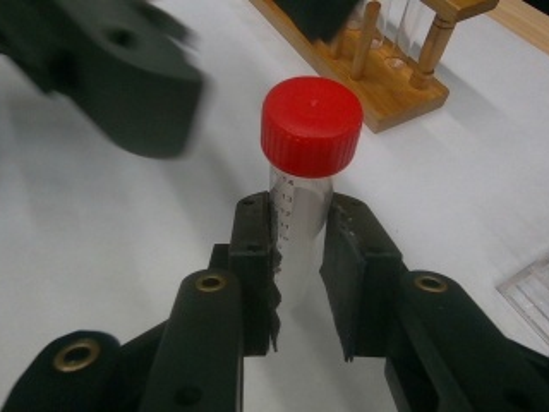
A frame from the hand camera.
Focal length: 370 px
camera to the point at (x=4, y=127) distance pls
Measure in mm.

260 millimetres, roughly.

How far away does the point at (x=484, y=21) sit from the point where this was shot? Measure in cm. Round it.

I'd estimate 37 centimetres.

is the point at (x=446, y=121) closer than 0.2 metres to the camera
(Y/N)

N

